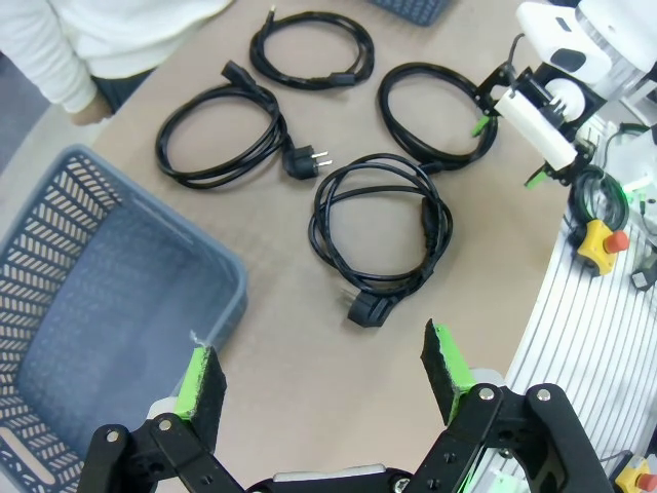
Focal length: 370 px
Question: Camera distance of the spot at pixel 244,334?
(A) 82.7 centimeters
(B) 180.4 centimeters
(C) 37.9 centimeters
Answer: C

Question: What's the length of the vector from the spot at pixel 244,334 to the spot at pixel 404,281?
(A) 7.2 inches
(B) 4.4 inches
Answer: A

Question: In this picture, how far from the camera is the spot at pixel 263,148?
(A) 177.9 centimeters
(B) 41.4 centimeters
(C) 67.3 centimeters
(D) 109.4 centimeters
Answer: B

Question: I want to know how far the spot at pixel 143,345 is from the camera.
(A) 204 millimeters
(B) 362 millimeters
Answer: B

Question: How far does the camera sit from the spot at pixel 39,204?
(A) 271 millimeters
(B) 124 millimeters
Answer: A

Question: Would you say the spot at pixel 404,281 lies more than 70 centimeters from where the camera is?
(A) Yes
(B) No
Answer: B

